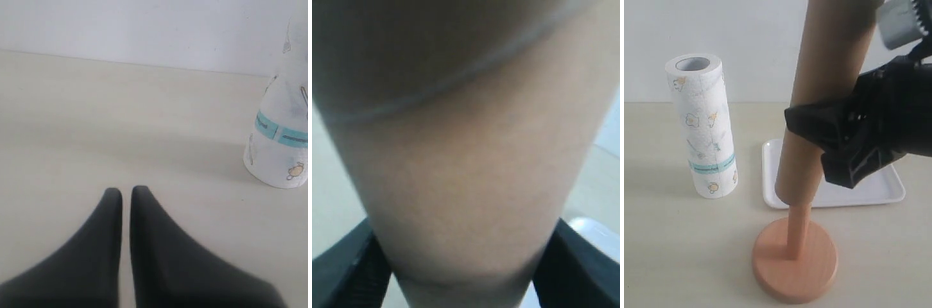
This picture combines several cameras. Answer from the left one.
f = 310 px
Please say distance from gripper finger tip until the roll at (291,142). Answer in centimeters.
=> 30
